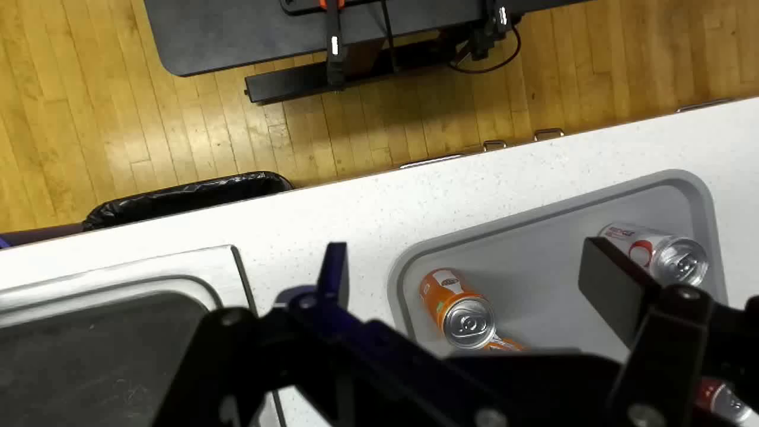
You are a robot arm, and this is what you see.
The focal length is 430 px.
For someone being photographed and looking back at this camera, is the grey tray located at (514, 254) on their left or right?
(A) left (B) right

(A)

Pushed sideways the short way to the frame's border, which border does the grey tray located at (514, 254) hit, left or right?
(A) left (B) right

(B)

